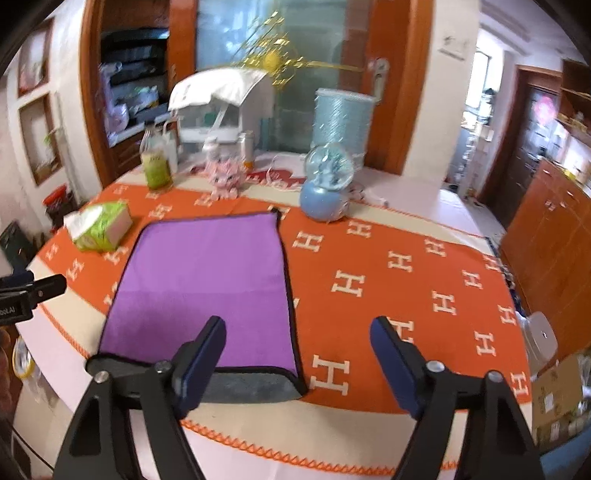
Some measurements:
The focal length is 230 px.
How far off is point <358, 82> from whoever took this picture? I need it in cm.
~60.0 cm
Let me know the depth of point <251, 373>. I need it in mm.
~217 mm
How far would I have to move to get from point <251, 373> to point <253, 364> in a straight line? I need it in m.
~0.026 m
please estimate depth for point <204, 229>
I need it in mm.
~421 mm
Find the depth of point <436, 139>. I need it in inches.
~23.9 in
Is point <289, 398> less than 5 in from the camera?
No
